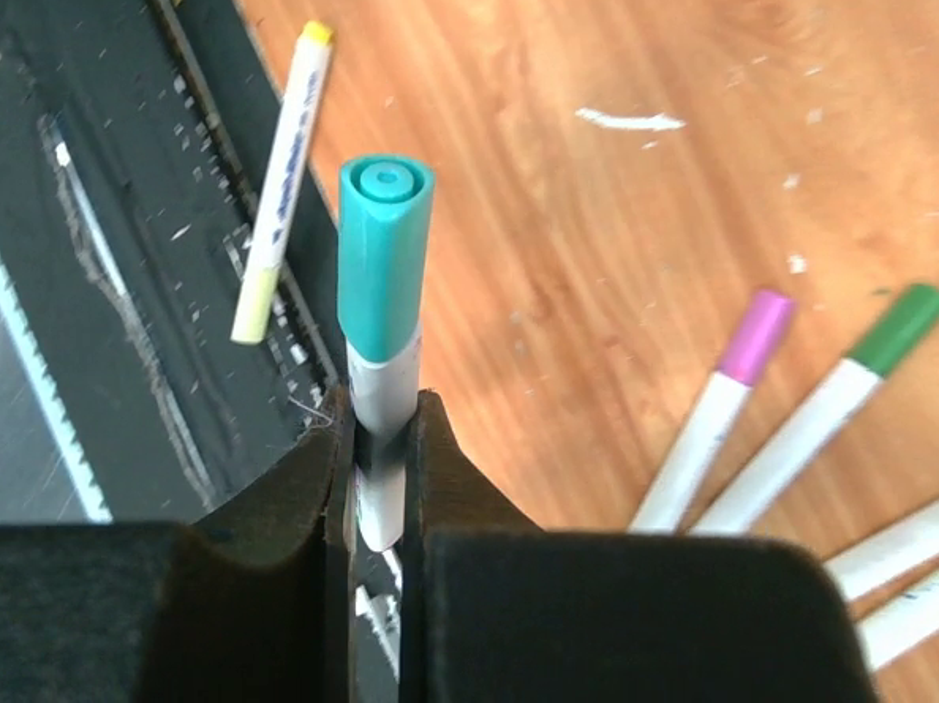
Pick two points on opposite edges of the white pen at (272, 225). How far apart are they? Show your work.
Real span ≈ 12.3 cm
Edge pixels: (245, 342), (319, 24)
Span in pixels = √((319 - 245)² + (342 - 24)²) = 326 px
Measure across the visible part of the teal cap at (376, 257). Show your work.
Real span ≈ 1.1 cm
Edge pixels: (338, 257), (423, 259)
Span in pixels = √((423 - 338)² + (259 - 257)²) = 85 px
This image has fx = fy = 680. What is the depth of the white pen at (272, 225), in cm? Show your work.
Depth = focal length × real span / span in pixels = 680 × 12.3 / 326 = 25.7 cm
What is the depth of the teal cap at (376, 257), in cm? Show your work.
Depth = focal length × real span / span in pixels = 680 × 1.1 / 85 = 8.8 cm
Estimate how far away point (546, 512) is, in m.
0.246
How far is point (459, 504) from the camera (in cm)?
8.5
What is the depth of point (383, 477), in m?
0.122
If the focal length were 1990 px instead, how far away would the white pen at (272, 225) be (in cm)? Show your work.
Depth = focal length × real span / span in pixels = 1990 × 12.3 / 326 = 75.1 cm
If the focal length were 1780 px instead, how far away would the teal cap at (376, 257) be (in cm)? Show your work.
Depth = focal length × real span / span in pixels = 1780 × 1.1 / 85 = 23.0 cm
